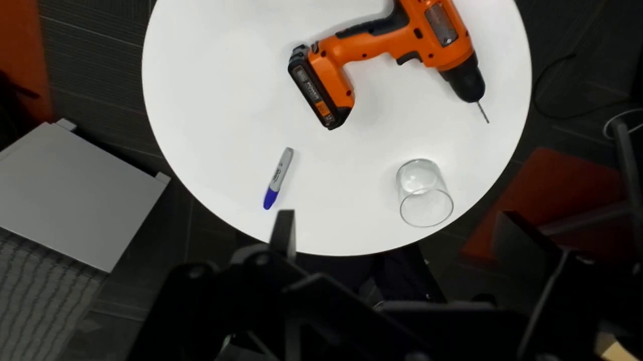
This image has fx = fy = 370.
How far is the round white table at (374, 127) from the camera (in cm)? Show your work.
Actual size ~ 60.9 cm
Endpoints: (151, 127), (523, 127)
Size in pixels = 523 - 151 = 372 px
Distance from the camera = focal length * actual size / size in pixels = 370 * 60.9 / 372 = 60.6 cm
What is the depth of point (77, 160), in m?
1.332
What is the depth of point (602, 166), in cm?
155.3
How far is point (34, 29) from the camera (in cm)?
124.4
